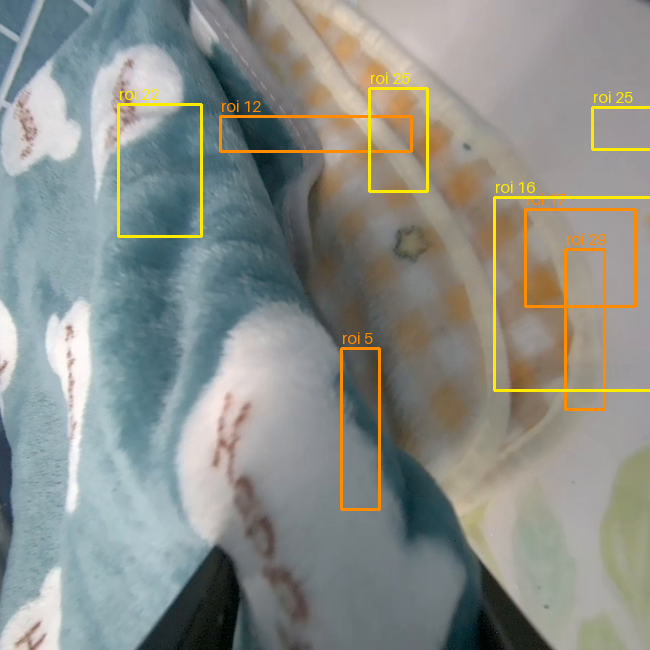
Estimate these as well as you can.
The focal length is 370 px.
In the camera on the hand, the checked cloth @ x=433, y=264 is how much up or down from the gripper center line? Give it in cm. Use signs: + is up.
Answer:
4
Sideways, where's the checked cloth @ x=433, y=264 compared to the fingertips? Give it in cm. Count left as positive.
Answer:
-4
